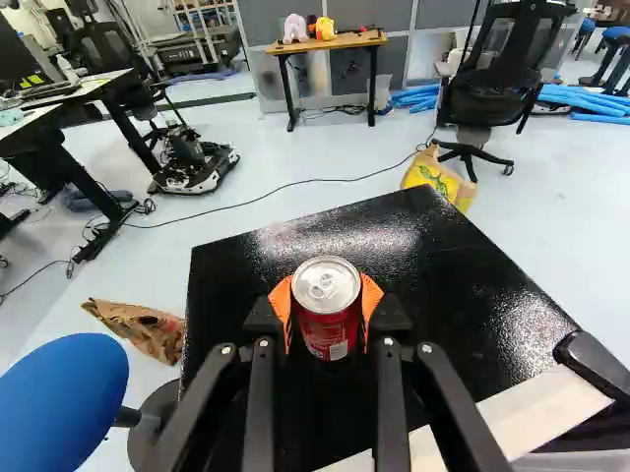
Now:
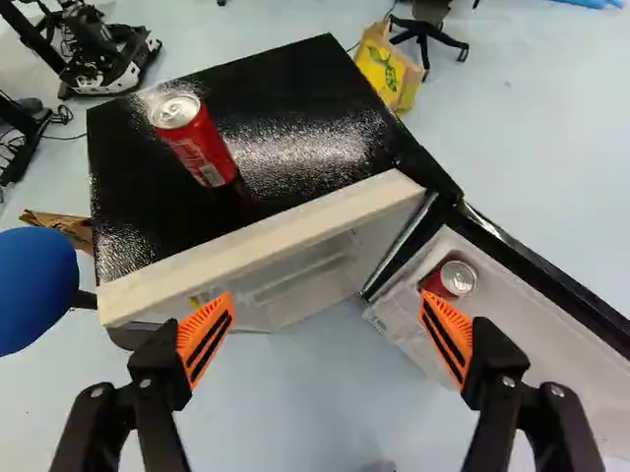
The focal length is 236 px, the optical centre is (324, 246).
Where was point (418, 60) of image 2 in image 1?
[464, 174]
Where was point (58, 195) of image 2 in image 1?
[122, 277]
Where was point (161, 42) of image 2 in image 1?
[240, 156]
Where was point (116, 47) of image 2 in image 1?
[204, 159]
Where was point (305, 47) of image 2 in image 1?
[407, 196]
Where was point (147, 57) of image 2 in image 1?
[226, 167]
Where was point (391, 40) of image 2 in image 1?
[438, 160]
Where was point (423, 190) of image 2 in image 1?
[609, 403]
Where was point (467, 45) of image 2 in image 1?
[511, 162]
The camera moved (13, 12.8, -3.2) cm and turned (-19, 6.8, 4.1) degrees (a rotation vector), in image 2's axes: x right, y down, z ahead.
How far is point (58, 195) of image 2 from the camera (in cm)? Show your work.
Match in image 1: (122, 277)
Lens distortion: too large to triangulate
Estimated depth ≈ 129.6 cm
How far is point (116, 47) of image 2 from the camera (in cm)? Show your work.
Match in image 1: (204, 159)
Lens distortion: too large to triangulate
Estimated depth ≈ 153.1 cm
